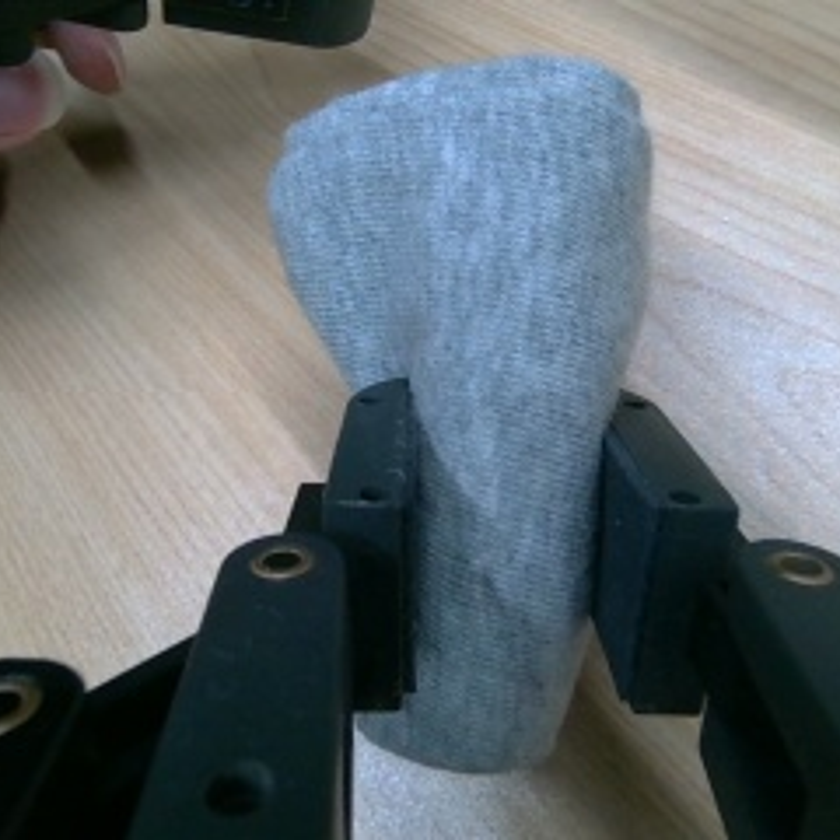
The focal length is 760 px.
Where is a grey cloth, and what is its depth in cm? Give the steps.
Location: (463, 187)
Edges: (442, 70), (556, 728)
Apparent size = sqrt((556 - 442)**2 + (728 - 70)**2) = 668 px
Physical size ~ 7.8 cm
Depth = focal length * physical size / apparent size = 760 * 7.8 / 668 = 8.9 cm
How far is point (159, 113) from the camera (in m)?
0.195
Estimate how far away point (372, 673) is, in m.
0.078
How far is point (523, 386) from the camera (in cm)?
8.2
